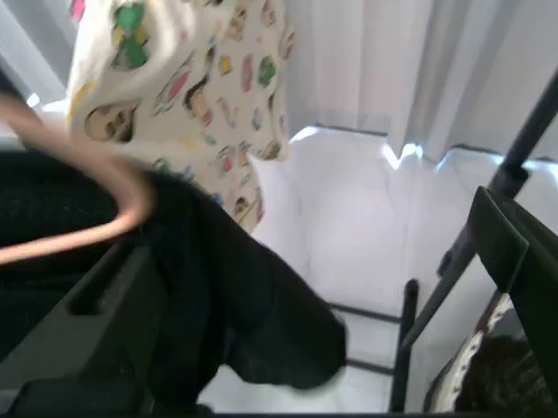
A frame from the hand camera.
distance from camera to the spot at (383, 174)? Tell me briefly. The distance from the camera to the spot at (383, 174) is 1.31 meters.
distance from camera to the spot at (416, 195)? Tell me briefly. The distance from the camera to the spot at (416, 195) is 1.26 meters.
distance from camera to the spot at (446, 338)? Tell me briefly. The distance from the camera to the spot at (446, 338) is 1.00 meters.
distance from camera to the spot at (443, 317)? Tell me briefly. The distance from the camera to the spot at (443, 317) is 1.03 meters.
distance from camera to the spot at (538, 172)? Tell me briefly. The distance from the camera to the spot at (538, 172) is 1.26 meters.
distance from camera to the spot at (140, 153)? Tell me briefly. The distance from the camera to the spot at (140, 153) is 0.33 meters.
